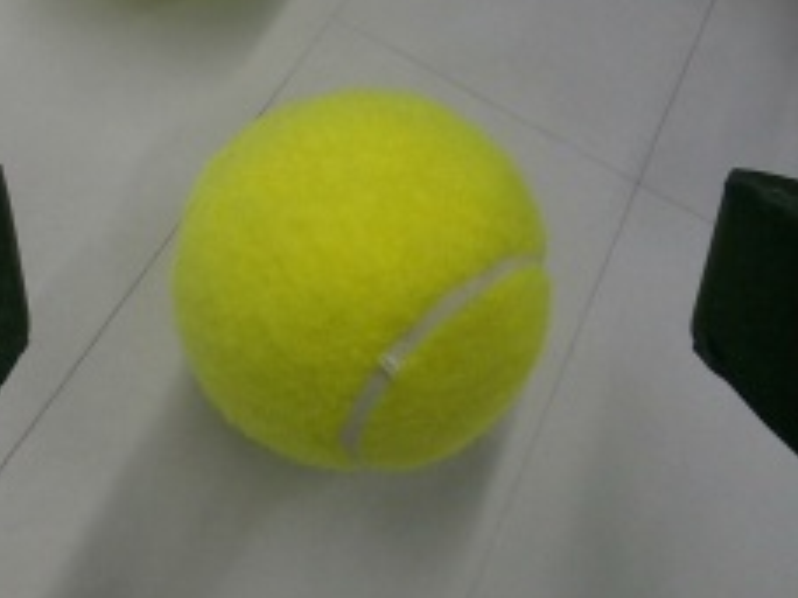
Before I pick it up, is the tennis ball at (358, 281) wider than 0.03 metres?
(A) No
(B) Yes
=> (B)
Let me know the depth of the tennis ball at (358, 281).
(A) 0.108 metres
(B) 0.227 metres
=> (A)
